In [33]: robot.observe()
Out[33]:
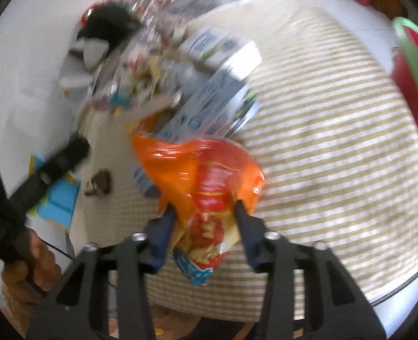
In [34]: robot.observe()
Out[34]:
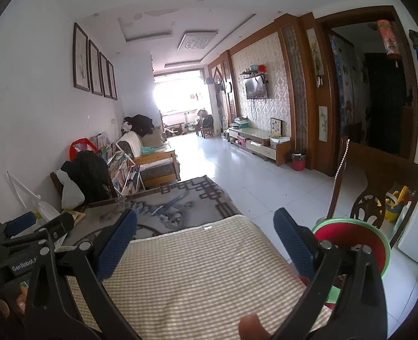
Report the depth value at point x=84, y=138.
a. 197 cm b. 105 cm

b

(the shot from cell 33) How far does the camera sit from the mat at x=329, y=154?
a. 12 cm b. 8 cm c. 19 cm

a

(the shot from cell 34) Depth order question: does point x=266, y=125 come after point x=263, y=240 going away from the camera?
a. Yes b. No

a

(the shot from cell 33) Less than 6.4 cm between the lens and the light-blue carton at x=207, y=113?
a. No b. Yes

a

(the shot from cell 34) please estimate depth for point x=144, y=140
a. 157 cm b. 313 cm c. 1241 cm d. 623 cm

b

